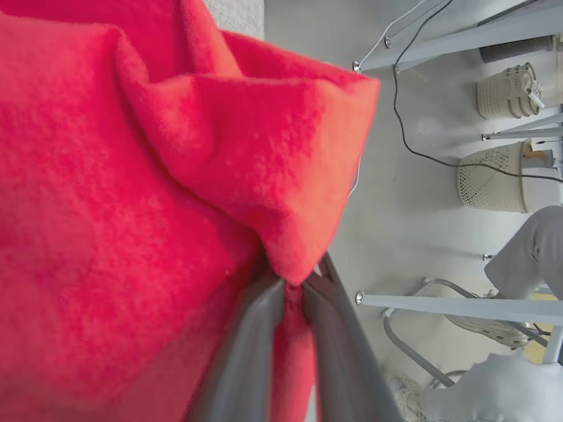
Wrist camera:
distance from camera to the spot at (493, 164) (inches) ... 48.5
the spot at (366, 21) observed depth (inches) ... 37.8
depth reading for the spot at (384, 25) (inches) ... 39.8
